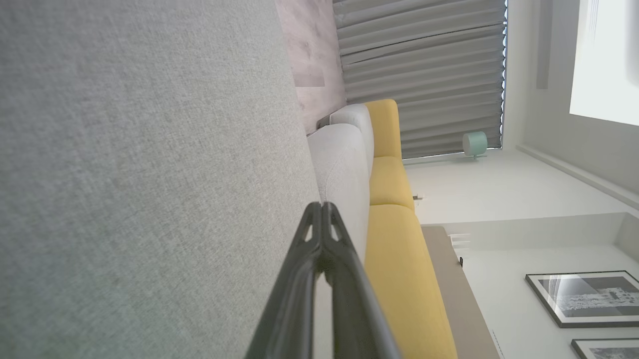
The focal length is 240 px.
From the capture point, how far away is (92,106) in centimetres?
9.8

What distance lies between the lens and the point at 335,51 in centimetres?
297.7

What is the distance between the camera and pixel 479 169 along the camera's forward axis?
9.201 feet

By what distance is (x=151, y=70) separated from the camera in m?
0.13

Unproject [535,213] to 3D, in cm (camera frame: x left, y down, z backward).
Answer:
(-166.4, 18.0, -181.4)

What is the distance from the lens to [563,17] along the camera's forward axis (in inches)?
88.75

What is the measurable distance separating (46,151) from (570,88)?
357.7 centimetres

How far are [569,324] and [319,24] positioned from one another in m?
2.82

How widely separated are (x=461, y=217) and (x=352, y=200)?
155.0 cm

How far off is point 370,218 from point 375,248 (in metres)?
0.34

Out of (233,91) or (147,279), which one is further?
(233,91)

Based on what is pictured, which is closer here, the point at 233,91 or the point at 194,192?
the point at 194,192

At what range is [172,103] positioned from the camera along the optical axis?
137 millimetres

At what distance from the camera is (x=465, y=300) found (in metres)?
1.25

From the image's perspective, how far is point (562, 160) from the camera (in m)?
2.51

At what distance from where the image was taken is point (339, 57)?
3180 millimetres

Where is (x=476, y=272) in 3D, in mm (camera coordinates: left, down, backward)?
(-1129, 600, -1724)

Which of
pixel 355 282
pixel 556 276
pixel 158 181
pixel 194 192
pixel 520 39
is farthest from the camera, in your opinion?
pixel 520 39

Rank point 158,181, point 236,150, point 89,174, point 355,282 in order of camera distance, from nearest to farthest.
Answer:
1. point 355,282
2. point 89,174
3. point 158,181
4. point 236,150

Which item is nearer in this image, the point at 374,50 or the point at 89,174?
the point at 89,174

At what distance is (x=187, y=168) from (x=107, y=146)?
4.2 centimetres

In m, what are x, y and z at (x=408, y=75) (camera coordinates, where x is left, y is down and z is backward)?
(-1.194, -1.537, -3.243)

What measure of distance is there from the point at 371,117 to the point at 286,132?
265.7 centimetres
